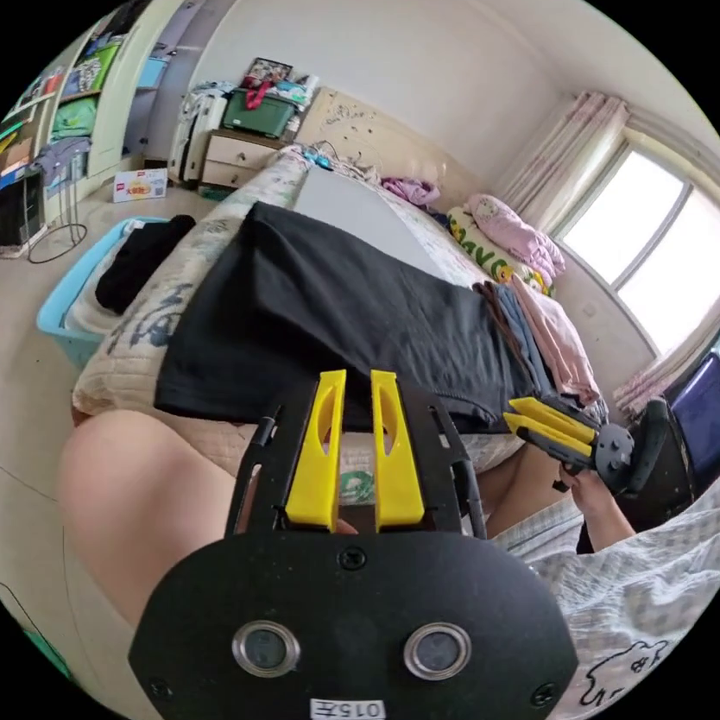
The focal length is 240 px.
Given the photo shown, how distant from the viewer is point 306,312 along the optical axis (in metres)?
0.260

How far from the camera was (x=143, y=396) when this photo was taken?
0.165m

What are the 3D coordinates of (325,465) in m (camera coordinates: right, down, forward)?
(-0.011, 0.034, 0.073)

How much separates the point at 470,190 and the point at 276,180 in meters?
2.332

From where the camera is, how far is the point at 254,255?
27.5 cm

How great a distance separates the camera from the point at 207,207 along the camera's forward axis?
1346mm

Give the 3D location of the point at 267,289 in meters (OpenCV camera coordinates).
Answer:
(-0.099, -0.075, 0.242)

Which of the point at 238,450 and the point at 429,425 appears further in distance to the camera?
the point at 238,450

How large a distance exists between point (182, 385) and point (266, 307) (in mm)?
108

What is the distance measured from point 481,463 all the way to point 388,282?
421 mm

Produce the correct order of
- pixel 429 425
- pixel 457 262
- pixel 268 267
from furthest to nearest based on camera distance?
pixel 457 262 > pixel 268 267 > pixel 429 425

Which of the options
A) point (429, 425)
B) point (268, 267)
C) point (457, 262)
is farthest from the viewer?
point (457, 262)

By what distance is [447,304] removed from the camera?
49.8cm

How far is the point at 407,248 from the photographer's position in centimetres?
71.1

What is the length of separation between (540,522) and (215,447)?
1.692 ft

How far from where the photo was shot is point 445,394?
30.3 cm

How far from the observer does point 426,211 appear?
1.999 metres

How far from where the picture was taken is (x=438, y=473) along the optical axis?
0.228 feet

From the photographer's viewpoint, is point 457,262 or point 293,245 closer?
point 293,245

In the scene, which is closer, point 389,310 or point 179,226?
point 389,310

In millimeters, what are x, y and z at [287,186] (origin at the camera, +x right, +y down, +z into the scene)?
(-255, -609, 705)

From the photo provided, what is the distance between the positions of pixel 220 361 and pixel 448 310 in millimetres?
439

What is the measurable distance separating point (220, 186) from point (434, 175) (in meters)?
1.953
